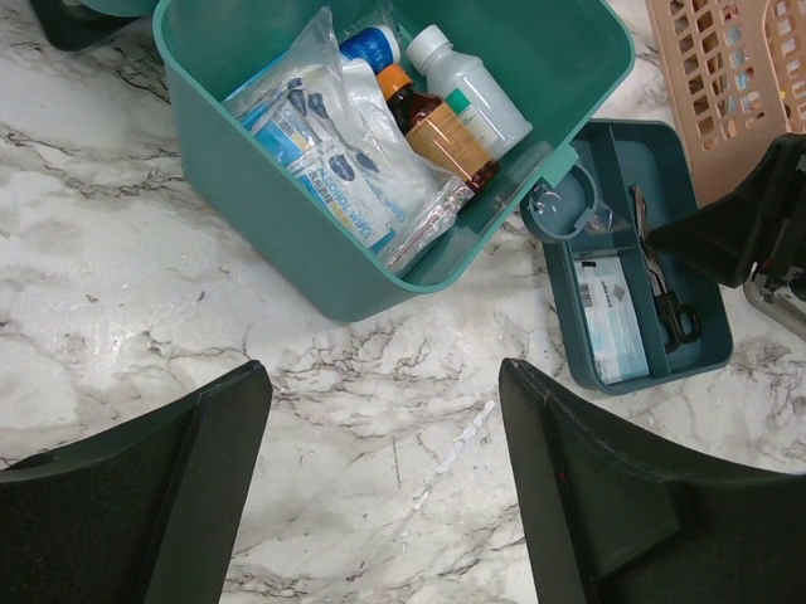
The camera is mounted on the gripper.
Question: What's the horizontal offset of the white bottle seen at (x=457, y=76) from the tool tip in this view?
1. right by 43 mm 2. left by 43 mm
Answer: 1

Question: If I wanted my jaws lined up with the brown bottle seen at (x=437, y=137), how far would I slide sideways?
1. right by 28 mm 2. left by 28 mm
Answer: 1

Question: Forward distance along the approach axis, fingertips to the white bottle seen at (x=457, y=76)?
1. 1665 mm 2. 884 mm 3. 249 mm 4. 470 mm
Answer: 3

Question: Is the brown bottle seen at (x=437, y=137) beyond where the jaws end up after a 100 mm advance along their pointing direction?
1. No 2. Yes
Answer: 2

